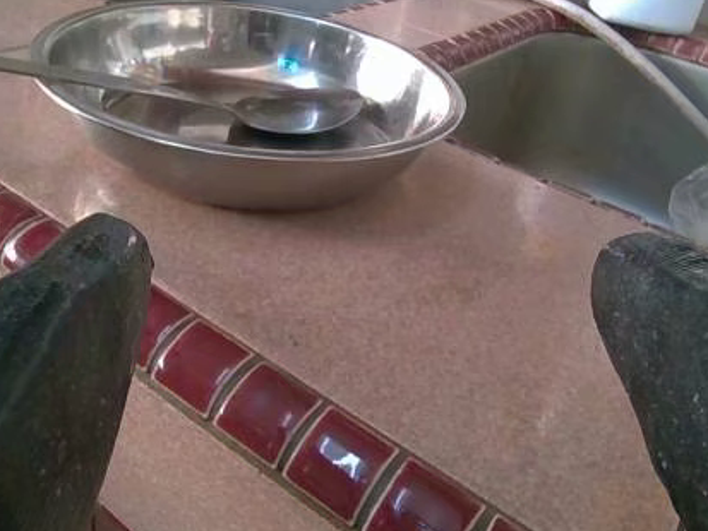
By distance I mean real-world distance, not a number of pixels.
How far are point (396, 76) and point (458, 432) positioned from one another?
154 mm

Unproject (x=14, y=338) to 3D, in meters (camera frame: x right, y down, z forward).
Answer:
(-0.032, 0.007, 0.065)

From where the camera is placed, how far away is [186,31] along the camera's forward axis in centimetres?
26.7

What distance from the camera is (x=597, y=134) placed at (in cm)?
54.1

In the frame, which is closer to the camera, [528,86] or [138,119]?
[138,119]

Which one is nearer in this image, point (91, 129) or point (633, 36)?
point (91, 129)

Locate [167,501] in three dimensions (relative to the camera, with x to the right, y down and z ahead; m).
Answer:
(-0.044, 0.056, 0.166)

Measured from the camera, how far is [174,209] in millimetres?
197

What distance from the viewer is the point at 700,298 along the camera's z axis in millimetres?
76

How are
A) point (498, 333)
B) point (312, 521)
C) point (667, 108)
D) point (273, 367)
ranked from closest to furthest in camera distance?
point (312, 521)
point (273, 367)
point (498, 333)
point (667, 108)

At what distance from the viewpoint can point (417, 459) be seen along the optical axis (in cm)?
14.0

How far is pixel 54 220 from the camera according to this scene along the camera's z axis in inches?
7.21

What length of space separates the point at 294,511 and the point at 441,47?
12.31 inches

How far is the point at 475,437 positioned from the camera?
0.483ft

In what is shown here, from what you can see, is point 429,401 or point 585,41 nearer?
point 429,401

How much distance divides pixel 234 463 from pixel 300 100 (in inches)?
6.34

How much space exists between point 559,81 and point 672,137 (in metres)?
0.09

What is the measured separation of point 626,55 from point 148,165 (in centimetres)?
42.1

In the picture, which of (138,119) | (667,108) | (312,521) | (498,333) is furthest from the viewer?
(667,108)

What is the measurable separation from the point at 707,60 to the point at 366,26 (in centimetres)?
26.9

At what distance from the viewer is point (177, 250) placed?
0.18 m

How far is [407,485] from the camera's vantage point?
0.442 feet

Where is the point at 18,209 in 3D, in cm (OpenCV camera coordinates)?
(-9.2, -1.5, 18.4)
